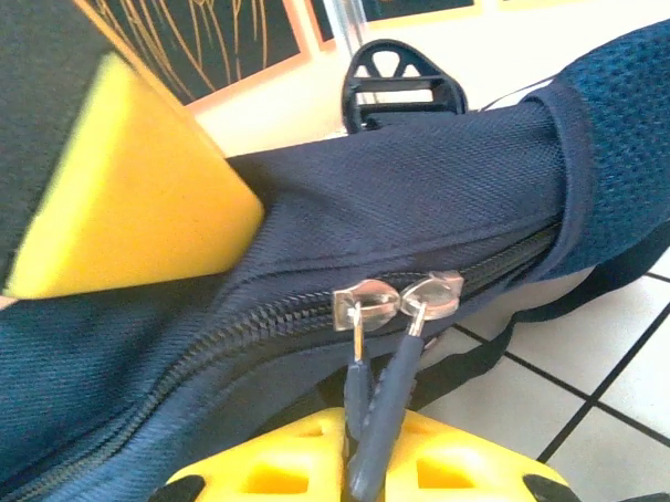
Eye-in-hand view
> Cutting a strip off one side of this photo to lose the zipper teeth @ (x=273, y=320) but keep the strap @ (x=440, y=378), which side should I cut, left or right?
left
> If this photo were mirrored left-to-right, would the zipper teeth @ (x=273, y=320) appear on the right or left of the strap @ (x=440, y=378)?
right
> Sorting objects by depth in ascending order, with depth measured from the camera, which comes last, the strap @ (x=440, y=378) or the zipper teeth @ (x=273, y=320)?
the strap
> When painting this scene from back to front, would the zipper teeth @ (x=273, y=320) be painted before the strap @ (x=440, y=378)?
no
